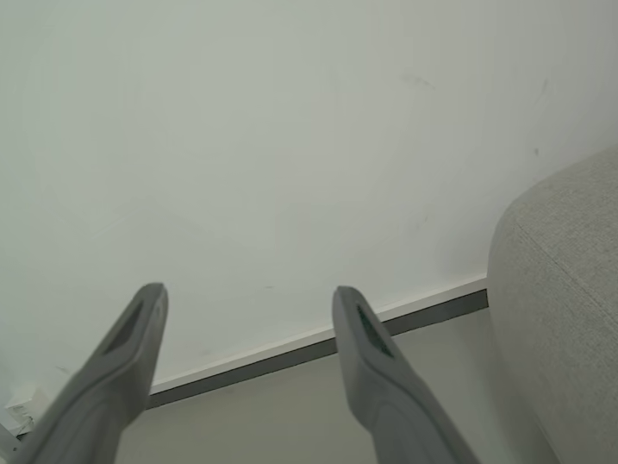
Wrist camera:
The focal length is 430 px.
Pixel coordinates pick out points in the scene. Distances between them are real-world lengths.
Q: What is the direct line distance between the spot at (81, 224) and the spot at (494, 409)?
A: around 29.8 in
Q: Depth to the spot at (180, 223), please.
A: around 29.4 in
Q: Distance of the spot at (180, 223) relative to the spot at (16, 159)?
A: around 12.0 in
Q: Give me the range from the camera to the spot at (16, 159).
A: around 27.1 in
Q: The spot at (309, 63) is how far from the spot at (66, 436)?
A: around 25.2 in
Q: whats closer to the camera the spot at (309, 63) or the spot at (81, 224)
A: the spot at (309, 63)
Q: quick q: the spot at (494, 409) farther from cam than the spot at (66, 436)?
A: yes
